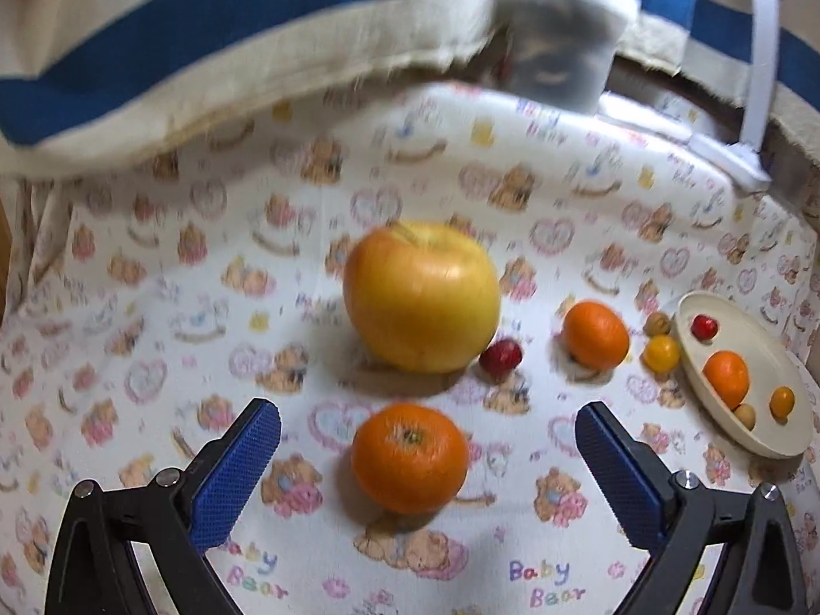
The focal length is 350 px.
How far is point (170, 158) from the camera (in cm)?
20.2
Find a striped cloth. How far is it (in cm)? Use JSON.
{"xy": [288, 16], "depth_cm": 13.1}
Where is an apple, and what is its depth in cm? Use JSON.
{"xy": [422, 291], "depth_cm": 16.5}
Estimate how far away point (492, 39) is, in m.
0.204
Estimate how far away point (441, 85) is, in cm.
19.5
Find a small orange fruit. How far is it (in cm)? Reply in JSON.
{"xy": [725, 369], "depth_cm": 18.2}
